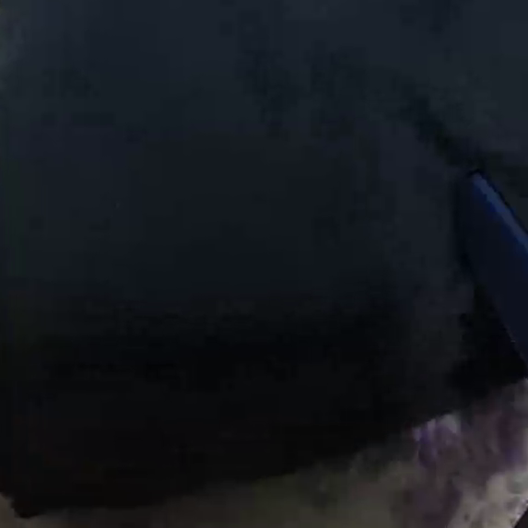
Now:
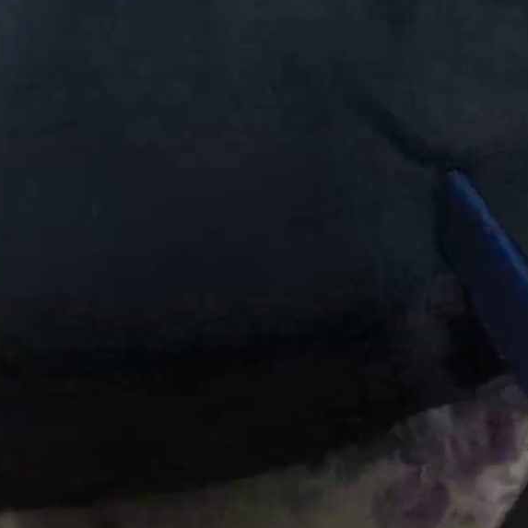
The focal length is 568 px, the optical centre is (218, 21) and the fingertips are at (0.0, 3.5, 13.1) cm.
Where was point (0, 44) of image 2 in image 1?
[36, 18]
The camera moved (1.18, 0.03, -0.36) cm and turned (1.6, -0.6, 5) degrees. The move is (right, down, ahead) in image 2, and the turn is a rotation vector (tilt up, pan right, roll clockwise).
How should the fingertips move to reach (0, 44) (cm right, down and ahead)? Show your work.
Same point in image 1: (36, 18)
Lens distortion: too large to triangulate
Estimated depth ≈ 11.1 cm
Right of the camera ≈ -4.5 cm
Down from the camera ≈ 0.5 cm
Offset = (right, down, depth) − fingertips = (-4.5, 0.5, 11.1) − (0.0, 3.5, 13.1) = (-4.5, -3.0, -2.0) cm
Between the fingers? no
